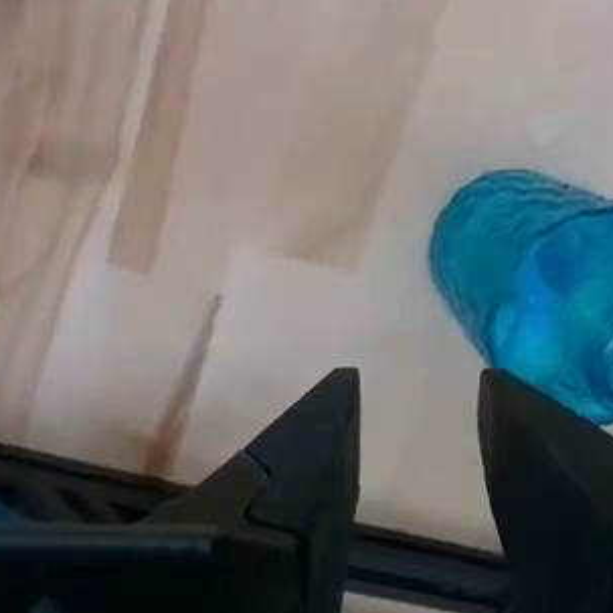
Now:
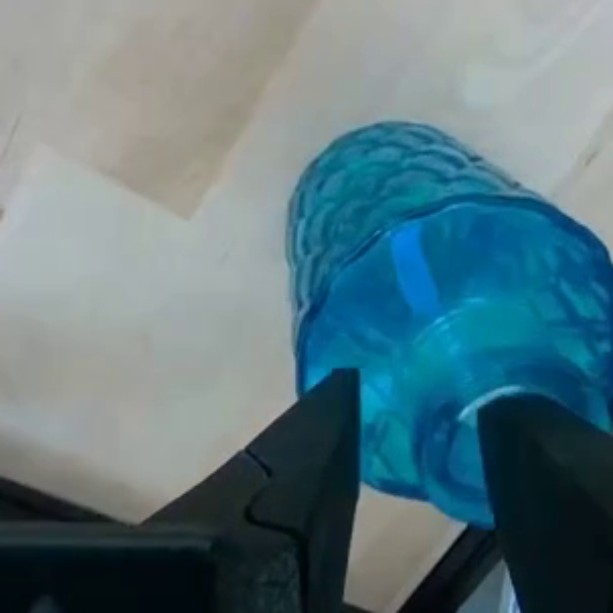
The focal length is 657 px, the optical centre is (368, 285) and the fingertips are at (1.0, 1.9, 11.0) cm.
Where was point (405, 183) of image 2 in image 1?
[529, 213]
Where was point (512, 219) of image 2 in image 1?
[608, 222]
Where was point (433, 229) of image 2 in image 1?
[558, 241]
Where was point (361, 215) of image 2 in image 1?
[504, 241]
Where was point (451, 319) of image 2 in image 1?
[582, 296]
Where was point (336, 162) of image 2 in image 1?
[465, 209]
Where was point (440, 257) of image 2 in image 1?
[566, 259]
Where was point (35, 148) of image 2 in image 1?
[237, 248]
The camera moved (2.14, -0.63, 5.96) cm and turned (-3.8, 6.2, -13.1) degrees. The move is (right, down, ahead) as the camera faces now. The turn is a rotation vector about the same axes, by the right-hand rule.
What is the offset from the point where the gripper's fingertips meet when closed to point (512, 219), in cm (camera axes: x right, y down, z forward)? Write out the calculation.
Same point in image 1: (608, 222)
Lens distortion: small
With the camera's turn undone = (608, 222) rotated by (3.8, -6.2, 13.1) degrees = (544, 228)
Disparity in x = 544 - 512 = 32 px
Pixels from centre = 544 - 368 = 176 px
Depth = (focal length * move right - pixels from centre * move ahead) / disparity = (657 * 2.14 - 176 * 5.96) / 32 = (1405.98 - 1048.96) / 32 = 357.02 / 32 = 11.2 cm
Right of the camera = (x - centre x) * depth / focal length = (512 - 368) * 11.2 / 657 = 2.5 cm
Down from the camera = (y - centre y) * depth / focal length = (219 - 285) * 11.2 / 657 = -1.1 cm
Offset = (right, down, depth) - fingertips = (2.5, -1.1, 11.2) - (1.0, 1.9, 11.0) = (1.5, -3.0, 0.2) cm
Would the fingertips close on that exact spot? no
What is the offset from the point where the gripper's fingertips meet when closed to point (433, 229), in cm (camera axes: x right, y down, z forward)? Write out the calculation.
Same point in image 1: (558, 241)
Lens distortion: small
With the camera's turn undone = (558, 241) rotated by (3.8, -6.2, 13.1) degrees = (494, 234)
Disparity in x = 494 - 433 = 61 px
Pixels from centre = 494 - 368 = 126 px
Depth = (focal length * move right - pixels from centre * move ahead) / disparity = (657 * 2.14 - 126 * 5.96) / 61 = (1405.98 - 750.96) / 61 = 655.02 / 61 = 10.7 cm
Right of the camera = (x - centre x) * depth / focal length = (433 - 368) * 10.7 / 657 = 1.1 cm
Down from the camera = (y - centre y) * depth / focal length = (229 - 285) * 10.7 / 657 = -0.9 cm
Offset = (right, down, depth) - fingertips = (1.1, -0.9, 10.7) - (1.0, 1.9, 11.0) = (0.1, -2.8, -0.3) cm
Would the fingertips close on that exact spot? no
